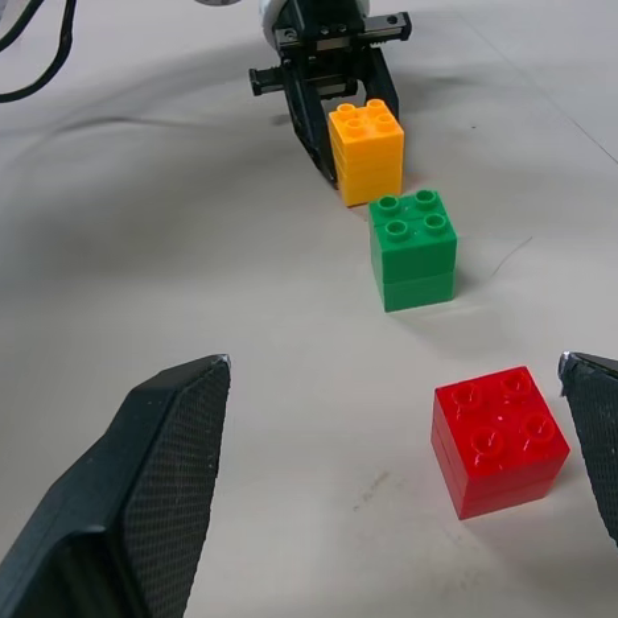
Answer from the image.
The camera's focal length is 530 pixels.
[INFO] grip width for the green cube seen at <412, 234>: 0.031 m
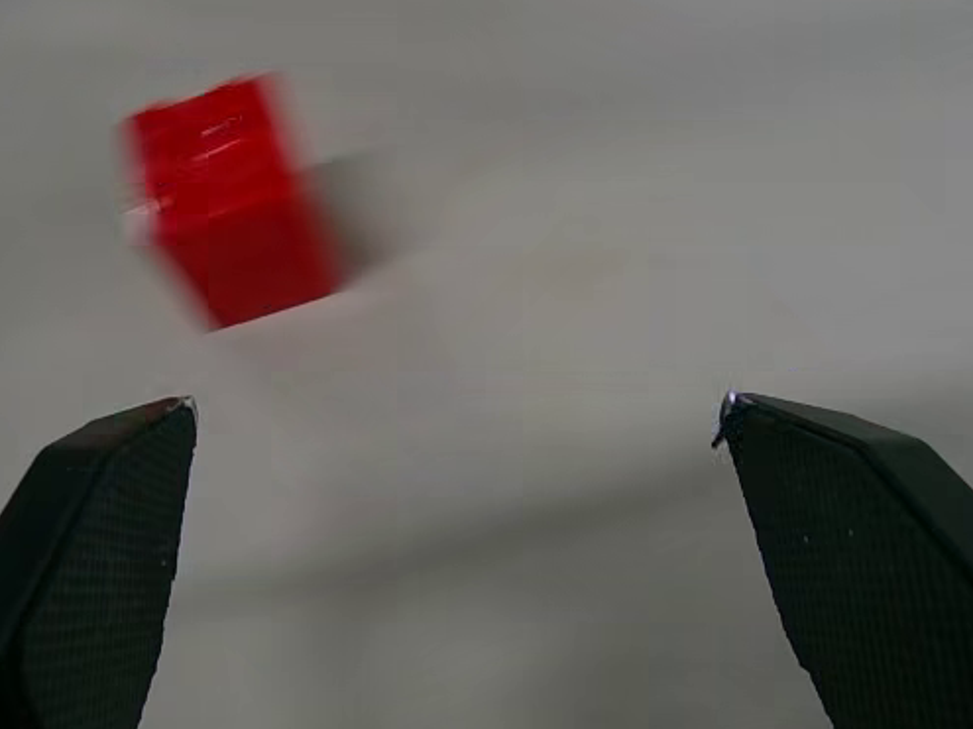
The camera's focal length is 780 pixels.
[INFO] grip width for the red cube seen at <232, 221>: 0.027 m
